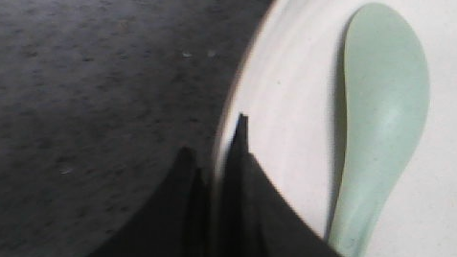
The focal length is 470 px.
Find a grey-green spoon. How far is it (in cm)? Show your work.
Location: (385, 63)
Edges: (374, 227), (391, 10)
Apparent size = √((391 - 374)² + (227 - 10)²) = 218 px
True size ≈ 8.5 cm
Depth = focal length · true size / apparent size = 470 · 8.5 / 218 = 18.3 cm
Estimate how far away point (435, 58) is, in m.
0.199
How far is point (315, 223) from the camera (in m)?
0.168
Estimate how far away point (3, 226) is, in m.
0.198
